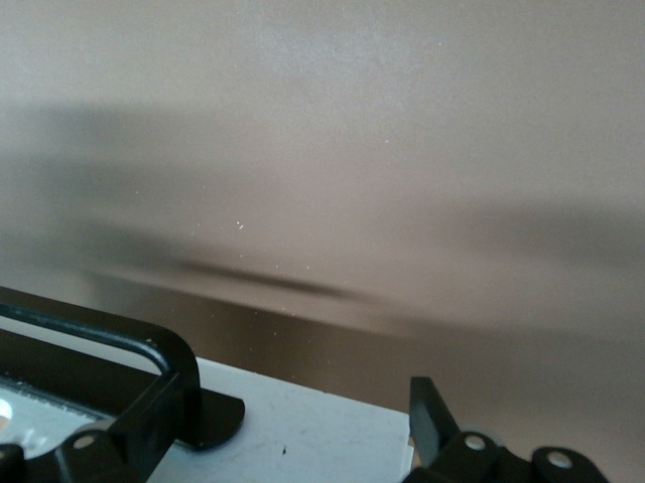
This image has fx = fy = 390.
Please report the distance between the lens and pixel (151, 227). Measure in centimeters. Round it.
33 cm
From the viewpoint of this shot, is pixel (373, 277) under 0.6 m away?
yep
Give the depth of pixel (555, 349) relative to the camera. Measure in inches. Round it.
10 in
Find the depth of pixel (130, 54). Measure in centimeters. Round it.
30 cm
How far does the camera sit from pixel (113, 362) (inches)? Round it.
7 in
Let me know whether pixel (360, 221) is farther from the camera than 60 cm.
nope
